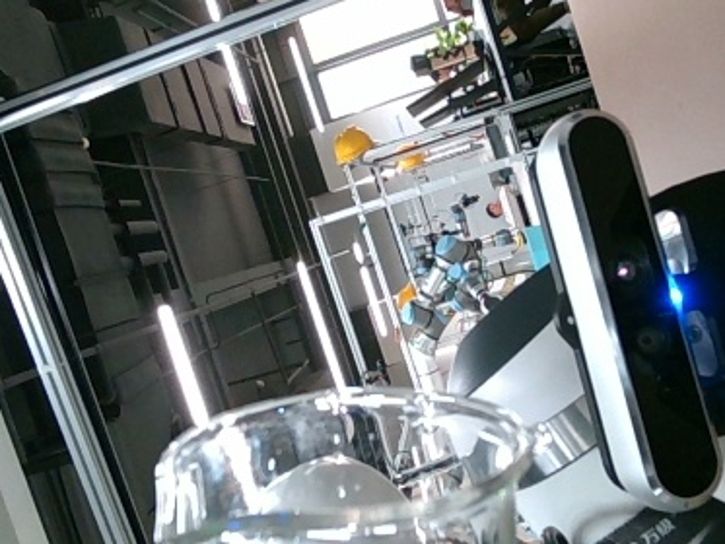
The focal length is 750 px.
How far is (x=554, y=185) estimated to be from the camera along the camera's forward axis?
0.191m

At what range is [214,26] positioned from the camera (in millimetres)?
1378

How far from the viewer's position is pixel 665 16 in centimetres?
78.2

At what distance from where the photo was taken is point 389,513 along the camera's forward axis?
10.0 cm

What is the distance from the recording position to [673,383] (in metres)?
0.183

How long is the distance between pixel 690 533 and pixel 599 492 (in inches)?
1.28

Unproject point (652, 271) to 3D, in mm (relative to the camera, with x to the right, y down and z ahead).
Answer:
(73, 0, 184)

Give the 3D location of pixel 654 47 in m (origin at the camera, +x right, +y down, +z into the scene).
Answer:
(0.345, -0.266, 0.859)

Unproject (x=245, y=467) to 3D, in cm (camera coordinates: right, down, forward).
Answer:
(-1.8, 3.1, 12.3)

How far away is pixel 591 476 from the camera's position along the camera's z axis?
0.771 feet

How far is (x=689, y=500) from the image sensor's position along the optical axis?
0.586 feet

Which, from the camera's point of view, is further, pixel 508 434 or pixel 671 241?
pixel 671 241

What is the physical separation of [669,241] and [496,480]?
0.124m

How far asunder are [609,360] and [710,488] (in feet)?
0.135

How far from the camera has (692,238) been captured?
7.85 inches

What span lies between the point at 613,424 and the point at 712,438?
0.026 meters

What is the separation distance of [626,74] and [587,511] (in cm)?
93.1

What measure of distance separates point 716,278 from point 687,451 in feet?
0.161

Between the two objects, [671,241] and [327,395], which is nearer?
[327,395]

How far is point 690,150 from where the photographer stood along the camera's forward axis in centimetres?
84.2
